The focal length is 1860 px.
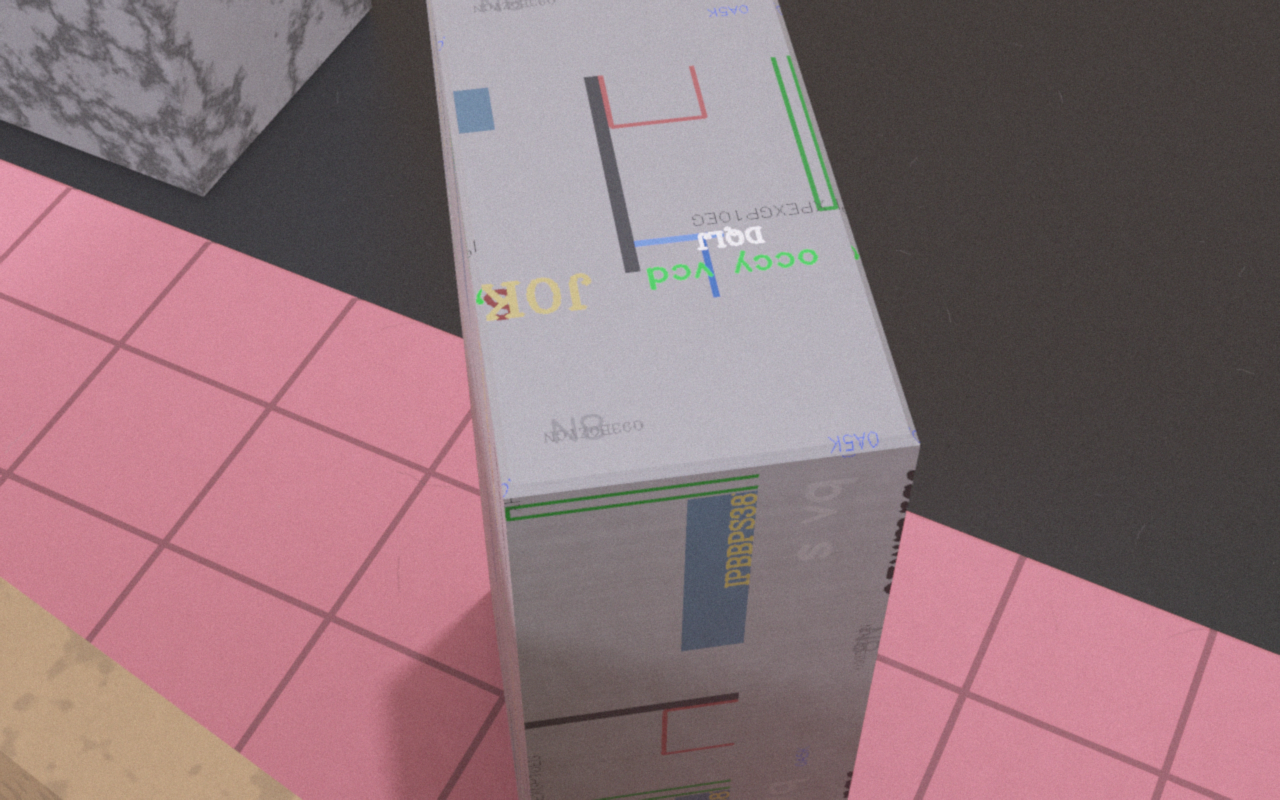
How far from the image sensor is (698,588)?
0.180m

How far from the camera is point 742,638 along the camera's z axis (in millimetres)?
189

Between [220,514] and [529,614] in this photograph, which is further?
[220,514]

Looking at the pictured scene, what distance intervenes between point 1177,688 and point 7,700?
246mm

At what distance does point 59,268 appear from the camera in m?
0.402

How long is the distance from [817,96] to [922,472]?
0.407 meters

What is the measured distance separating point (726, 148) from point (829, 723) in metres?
0.065

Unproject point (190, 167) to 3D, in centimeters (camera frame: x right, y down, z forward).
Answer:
(-36.5, -18.9, 150.8)

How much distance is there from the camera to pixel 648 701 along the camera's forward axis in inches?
7.73

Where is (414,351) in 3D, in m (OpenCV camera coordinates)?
(-0.047, -0.010, 0.388)

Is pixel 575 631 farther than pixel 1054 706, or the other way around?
pixel 1054 706

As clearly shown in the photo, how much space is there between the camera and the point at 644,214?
0.184 meters

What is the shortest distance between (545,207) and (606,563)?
0.037m

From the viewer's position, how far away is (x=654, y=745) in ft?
0.670

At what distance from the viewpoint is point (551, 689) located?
19.1 cm

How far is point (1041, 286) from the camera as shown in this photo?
147.9 centimetres

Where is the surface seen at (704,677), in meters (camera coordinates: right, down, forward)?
(0.007, 0.029, 0.194)

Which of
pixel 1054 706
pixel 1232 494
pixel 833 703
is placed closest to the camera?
pixel 833 703

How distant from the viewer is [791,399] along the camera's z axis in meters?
0.170

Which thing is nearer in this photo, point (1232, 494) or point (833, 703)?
point (833, 703)

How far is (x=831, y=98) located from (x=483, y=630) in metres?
1.318

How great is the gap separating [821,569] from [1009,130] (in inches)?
57.50

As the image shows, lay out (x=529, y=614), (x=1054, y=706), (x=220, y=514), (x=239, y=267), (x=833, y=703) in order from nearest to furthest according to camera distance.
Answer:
1. (x=529, y=614)
2. (x=833, y=703)
3. (x=1054, y=706)
4. (x=220, y=514)
5. (x=239, y=267)
